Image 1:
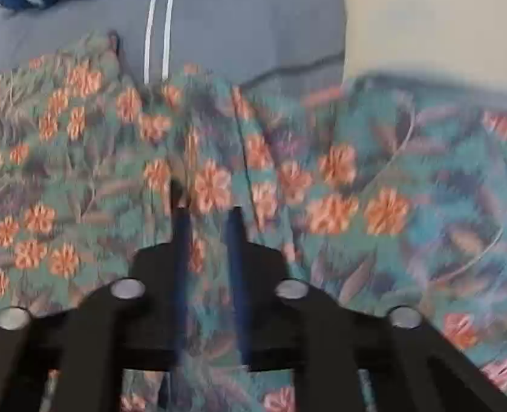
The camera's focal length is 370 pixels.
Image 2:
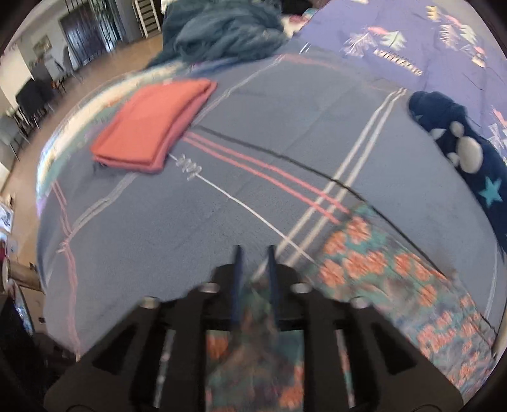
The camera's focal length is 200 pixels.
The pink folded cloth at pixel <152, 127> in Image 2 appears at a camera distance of 0.316 m.
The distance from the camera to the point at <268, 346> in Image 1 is 0.073 m.
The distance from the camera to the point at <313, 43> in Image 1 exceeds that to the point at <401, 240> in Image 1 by 0.052 m.
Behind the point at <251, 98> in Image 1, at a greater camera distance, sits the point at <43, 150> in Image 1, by 0.032 m.
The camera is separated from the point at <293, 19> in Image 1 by 0.193 m.
